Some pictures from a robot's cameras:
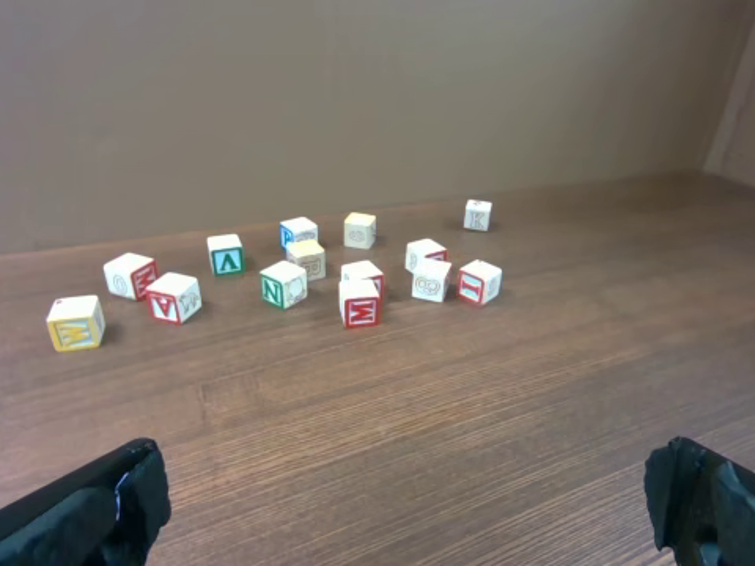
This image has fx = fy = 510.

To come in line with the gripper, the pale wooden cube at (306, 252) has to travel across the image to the right.
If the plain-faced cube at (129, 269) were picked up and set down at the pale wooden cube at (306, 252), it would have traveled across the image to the right.
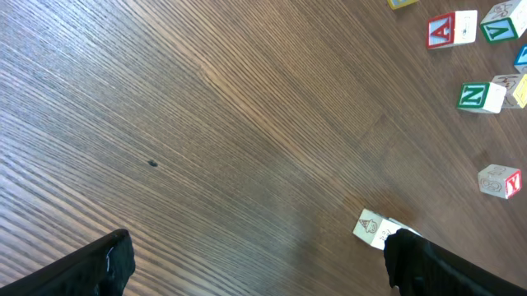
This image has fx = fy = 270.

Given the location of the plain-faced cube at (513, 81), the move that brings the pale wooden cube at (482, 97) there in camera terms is 5.0 cm right, 2.1 cm up and 1.7 cm forward.
